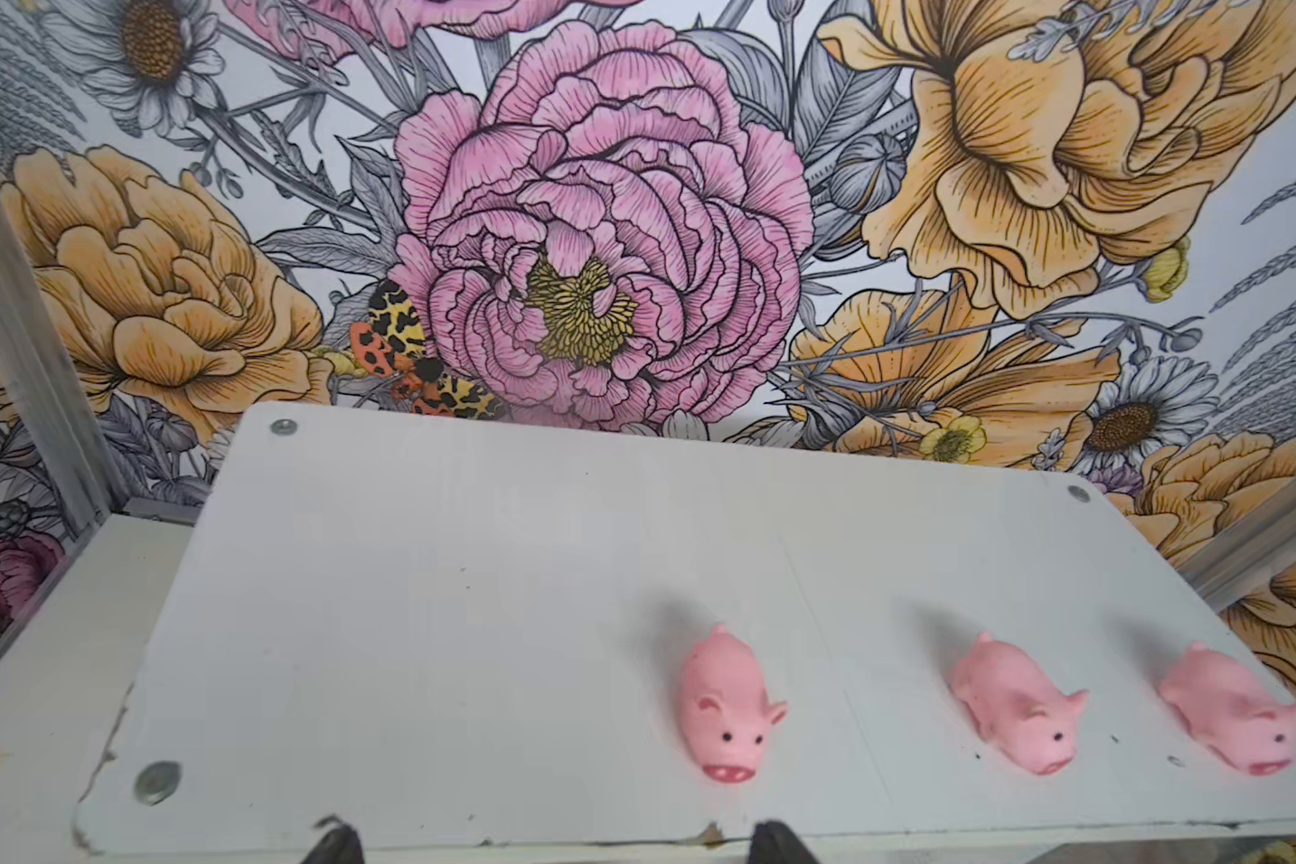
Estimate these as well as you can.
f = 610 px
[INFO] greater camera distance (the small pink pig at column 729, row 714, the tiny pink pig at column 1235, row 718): The tiny pink pig.
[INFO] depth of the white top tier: 0.245 m.
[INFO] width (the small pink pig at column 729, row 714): 0.033 m.
